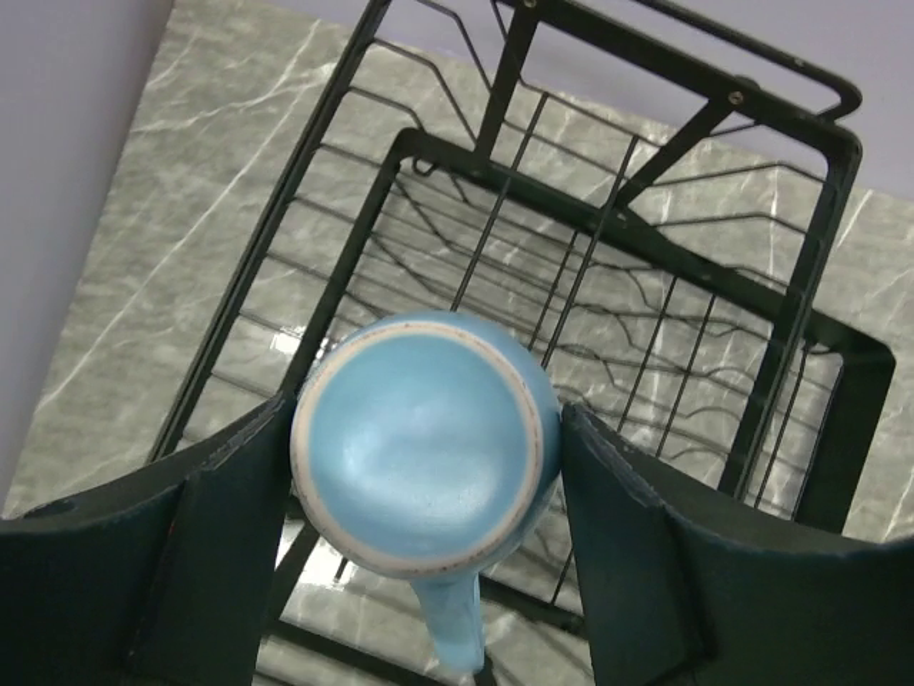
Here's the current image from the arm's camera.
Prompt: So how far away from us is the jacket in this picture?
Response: I can't find the jacket in this picture.

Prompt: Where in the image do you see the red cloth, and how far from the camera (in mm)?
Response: I'd need a view that shows the red cloth, and this one doesn't.

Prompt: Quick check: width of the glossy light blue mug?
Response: 60 mm or so.

